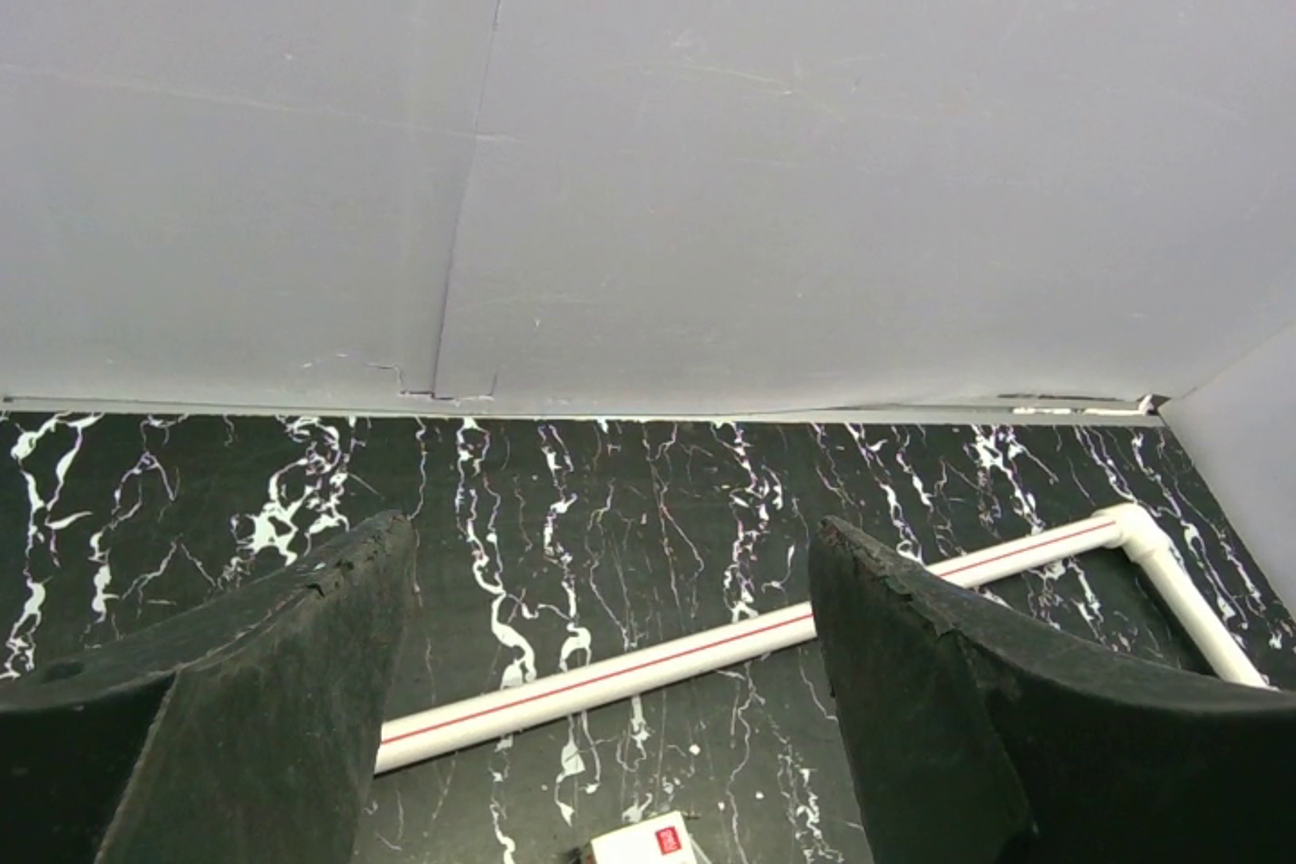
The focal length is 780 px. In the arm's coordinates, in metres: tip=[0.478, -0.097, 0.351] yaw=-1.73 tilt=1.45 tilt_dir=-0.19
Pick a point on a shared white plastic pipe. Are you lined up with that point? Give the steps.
Shared white plastic pipe: pixel (474, 720)
Where the gripper would land if lowered straight down: (446, 798)
Error right in the image ≈ 0.010 m
Error up in the image ≈ 0.040 m
Image right, in the arm's axes = (cos(yaw), sin(yaw)) = (cos(-1.73), sin(-1.73)) = (-0.159, -0.987)
Image up, in the arm's axes = (-sin(yaw), cos(yaw)) = (0.987, -0.159)
Move = error right × image right + error up × image up = 0.010 × (-0.159, -0.987) + 0.040 × (0.987, -0.159) = (0.038, -0.016) m
Goal = tip + move = (0.478, -0.097) + (0.038, -0.016) = (0.516, -0.113) m
Length of the move = √(0.038² + (-0.016)²) = 0.041 m
Lined up (within 0.02 m)? 0.041 ≥ 0.02, so no
